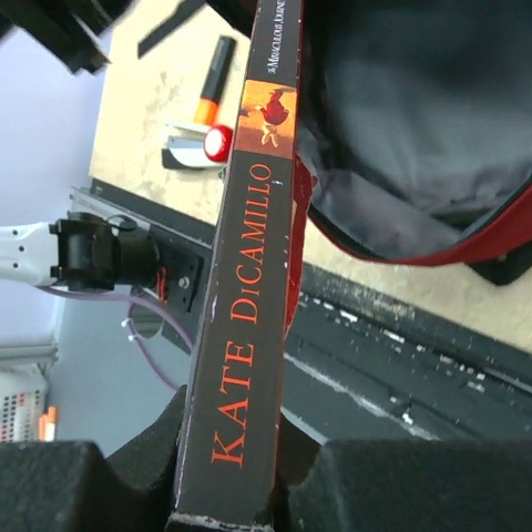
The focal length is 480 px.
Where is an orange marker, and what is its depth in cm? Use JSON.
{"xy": [212, 84], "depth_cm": 55.0}
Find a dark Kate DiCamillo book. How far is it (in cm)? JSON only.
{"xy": [244, 278], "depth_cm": 8.3}
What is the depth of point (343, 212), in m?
0.353
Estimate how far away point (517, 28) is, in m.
0.309
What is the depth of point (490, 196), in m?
0.318
